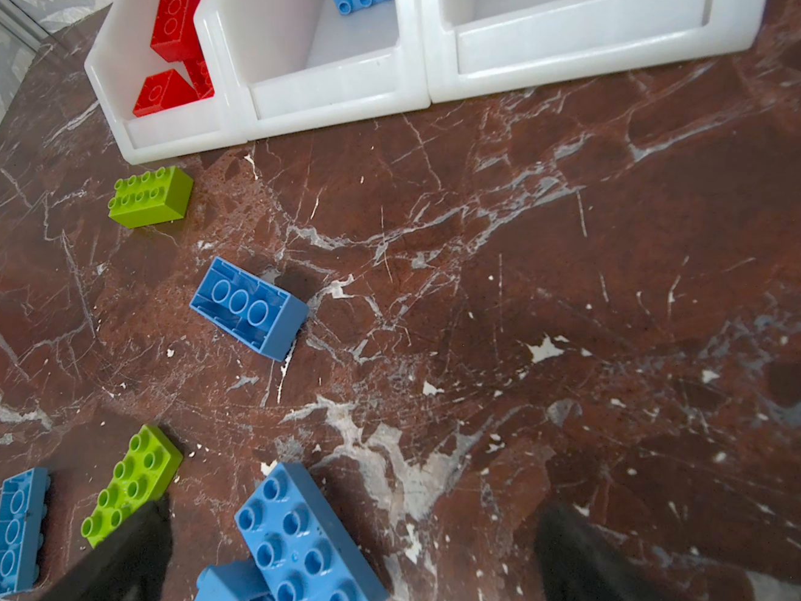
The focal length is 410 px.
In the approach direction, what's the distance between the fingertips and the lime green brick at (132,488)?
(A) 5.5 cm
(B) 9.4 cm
B
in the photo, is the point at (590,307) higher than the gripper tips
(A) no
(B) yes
B
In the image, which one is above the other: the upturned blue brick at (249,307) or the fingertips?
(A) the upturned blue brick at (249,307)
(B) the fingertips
A
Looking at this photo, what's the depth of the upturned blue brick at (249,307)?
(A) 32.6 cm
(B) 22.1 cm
B
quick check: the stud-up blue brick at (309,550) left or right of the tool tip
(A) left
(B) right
A
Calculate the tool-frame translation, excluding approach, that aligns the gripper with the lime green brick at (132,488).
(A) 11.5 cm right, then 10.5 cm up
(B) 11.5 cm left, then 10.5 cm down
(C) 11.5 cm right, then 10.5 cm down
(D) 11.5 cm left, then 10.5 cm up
B
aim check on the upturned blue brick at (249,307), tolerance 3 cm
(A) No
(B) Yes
A
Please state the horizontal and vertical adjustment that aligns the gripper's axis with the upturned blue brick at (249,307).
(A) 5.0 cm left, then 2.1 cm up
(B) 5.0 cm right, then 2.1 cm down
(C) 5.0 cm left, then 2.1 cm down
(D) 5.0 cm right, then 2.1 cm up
C
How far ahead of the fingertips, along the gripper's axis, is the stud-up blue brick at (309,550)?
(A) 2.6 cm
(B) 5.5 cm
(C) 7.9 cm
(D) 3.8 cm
D
